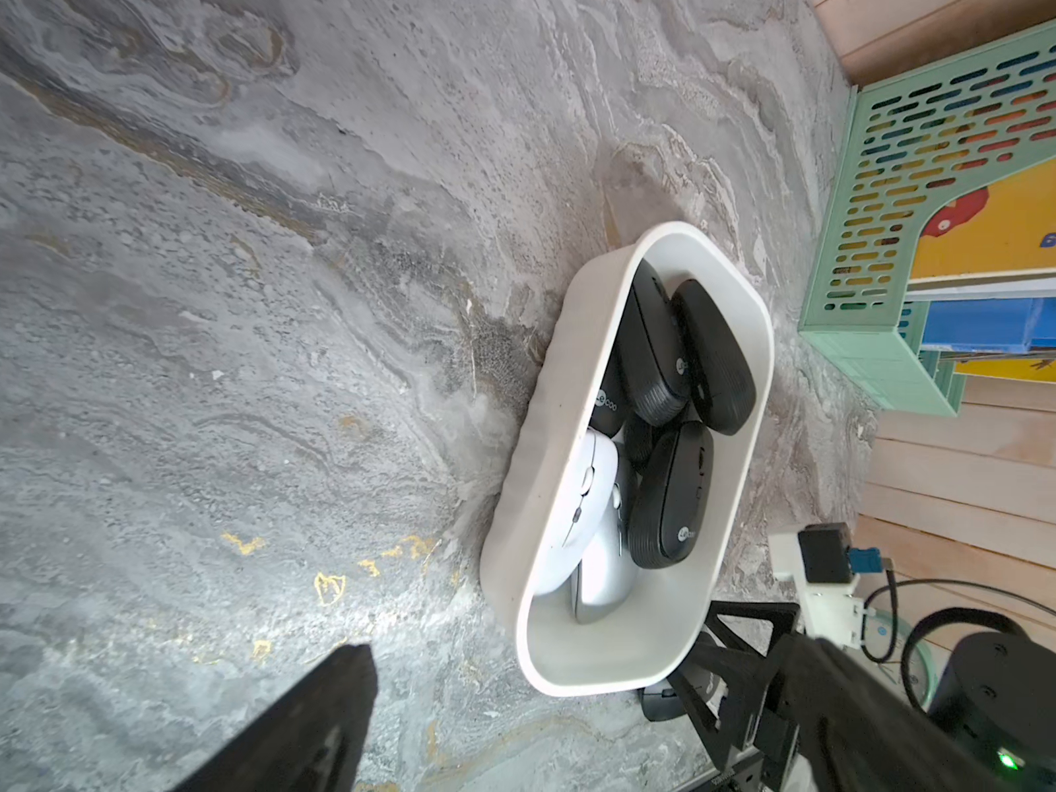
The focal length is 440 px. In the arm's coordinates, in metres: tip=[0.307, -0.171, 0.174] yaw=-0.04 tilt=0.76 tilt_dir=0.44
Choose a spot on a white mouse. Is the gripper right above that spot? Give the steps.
White mouse: pixel (591, 474)
Spot straight below the gripper: (371, 478)
Offset right in the picture ≈ 0.099 m
Offset up in the picture ≈ -0.006 m
Picture right, in the arm's axes = (cos(yaw), sin(yaw)) = (cos(-0.04), sin(-0.04)) = (0.999, -0.040)
Picture up, in the arm's axes = (-sin(yaw), cos(yaw)) = (0.040, 0.999)
Move = offset right × picture right + offset up × picture up = 0.099 × (0.999, -0.040) + (-0.006) × (0.040, 0.999) = (0.099, -0.010) m
Goal = tip + move = (0.307, -0.171) + (0.099, -0.010) = (0.406, -0.181) m
Distance to move = √(0.099² + (-0.010)²) = 0.100 m
Lined up (within 0.02 m)? 0.100 ≥ 0.02, so no
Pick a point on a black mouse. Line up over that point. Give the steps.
Black mouse: pixel (666, 518)
Spot straight below the gripper: (371, 478)
Offset right in the picture ≈ 0.149 m
Offset up in the picture ≈ -0.039 m
Picture right, in the arm's axes = (cos(yaw), sin(yaw)) = (cos(-0.04), sin(-0.04)) = (0.999, -0.040)
Picture up, in the arm's axes = (-sin(yaw), cos(yaw)) = (0.040, 0.999)
Move = offset right × picture right + offset up × picture up = 0.149 × (0.999, -0.040) + (-0.039) × (0.040, 0.999) = (0.147, -0.045) m
Goal = tip + move = (0.307, -0.171) + (0.147, -0.045) = (0.454, -0.216) m
Distance to move = √(0.147² + (-0.045)²) = 0.154 m
Lined up before the move (within 0.02 m)? 0.154 ≥ 0.02, so no
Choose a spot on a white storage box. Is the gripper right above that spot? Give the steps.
White storage box: pixel (622, 653)
Spot straight below the gripper: (371, 478)
Offset right in the picture ≈ 0.128 m
Offset up in the picture ≈ -0.122 m
Picture right, in the arm's axes = (cos(yaw), sin(yaw)) = (cos(-0.04), sin(-0.04)) = (0.999, -0.040)
Picture up, in the arm's axes = (-sin(yaw), cos(yaw)) = (0.040, 0.999)
Move = offset right × picture right + offset up × picture up = 0.128 × (0.999, -0.040) + (-0.122) × (0.040, 0.999) = (0.123, -0.127) m
Goal = tip + move = (0.307, -0.171) + (0.123, -0.127) = (0.430, -0.298) m
Distance to move = √(0.123² + (-0.127)²) = 0.177 m
Lined up (within 0.02 m)? 0.177 ≥ 0.02, so no
